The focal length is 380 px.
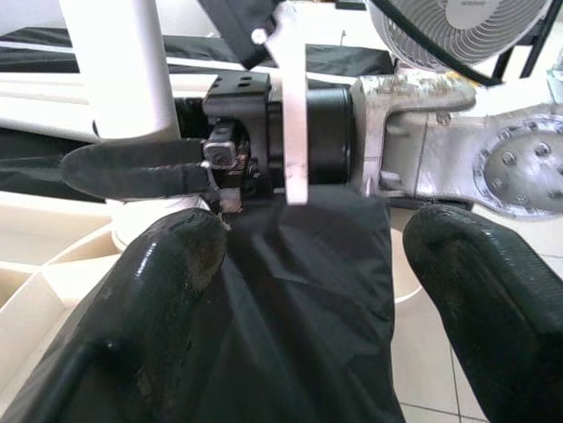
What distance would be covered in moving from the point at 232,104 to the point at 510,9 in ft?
1.63

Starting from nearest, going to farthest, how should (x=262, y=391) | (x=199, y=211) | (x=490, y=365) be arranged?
(x=490, y=365), (x=199, y=211), (x=262, y=391)

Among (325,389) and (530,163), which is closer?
(530,163)

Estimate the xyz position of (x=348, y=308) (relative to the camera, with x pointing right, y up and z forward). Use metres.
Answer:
(0.044, -0.063, 0.244)

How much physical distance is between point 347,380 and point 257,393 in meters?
0.05

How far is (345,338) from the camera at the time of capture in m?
0.22

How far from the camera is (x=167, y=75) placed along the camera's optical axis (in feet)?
0.51

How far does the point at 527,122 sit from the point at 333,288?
0.505 ft

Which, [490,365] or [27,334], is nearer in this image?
[490,365]

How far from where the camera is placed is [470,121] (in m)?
0.15

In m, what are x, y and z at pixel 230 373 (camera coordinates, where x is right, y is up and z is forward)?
(-0.028, -0.088, 0.204)

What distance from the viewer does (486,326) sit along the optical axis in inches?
2.67

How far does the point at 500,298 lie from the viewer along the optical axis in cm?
6.5

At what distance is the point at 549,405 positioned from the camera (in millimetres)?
58

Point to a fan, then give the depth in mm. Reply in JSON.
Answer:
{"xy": [465, 19], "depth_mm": 485}

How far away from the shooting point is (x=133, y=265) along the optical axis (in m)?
0.07

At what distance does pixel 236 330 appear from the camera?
224 millimetres

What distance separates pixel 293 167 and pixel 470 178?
2.93 inches
